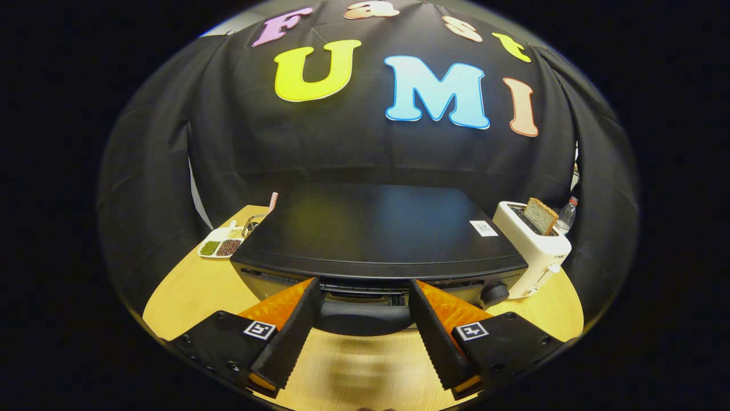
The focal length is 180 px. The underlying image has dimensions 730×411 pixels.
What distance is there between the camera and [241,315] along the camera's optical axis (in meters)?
0.07

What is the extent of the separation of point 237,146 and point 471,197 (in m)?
0.91

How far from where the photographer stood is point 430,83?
0.43 meters

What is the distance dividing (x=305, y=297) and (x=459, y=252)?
150 millimetres

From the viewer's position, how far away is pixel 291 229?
19.6cm

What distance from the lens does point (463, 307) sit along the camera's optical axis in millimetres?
86

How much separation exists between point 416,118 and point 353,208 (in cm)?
43.1

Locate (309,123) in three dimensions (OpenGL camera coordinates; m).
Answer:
(-0.193, 0.309, -0.502)

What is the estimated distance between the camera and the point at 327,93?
1.498 feet

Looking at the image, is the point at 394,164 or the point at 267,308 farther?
the point at 394,164

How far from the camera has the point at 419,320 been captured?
9.9cm

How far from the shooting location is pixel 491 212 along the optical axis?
627 mm

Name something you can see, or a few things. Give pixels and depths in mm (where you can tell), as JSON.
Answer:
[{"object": "white toaster", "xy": [534, 251]}, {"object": "toaster oven", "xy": [374, 229], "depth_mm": 203}, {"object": "bottle", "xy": [566, 216]}, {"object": "wooden table", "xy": [188, 291]}]

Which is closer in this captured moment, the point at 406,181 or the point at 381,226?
the point at 381,226

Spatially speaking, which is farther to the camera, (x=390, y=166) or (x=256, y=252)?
(x=390, y=166)

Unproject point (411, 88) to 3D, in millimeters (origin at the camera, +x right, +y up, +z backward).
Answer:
(129, 431, -441)

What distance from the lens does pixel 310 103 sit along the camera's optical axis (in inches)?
18.48

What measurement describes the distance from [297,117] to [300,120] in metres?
0.02
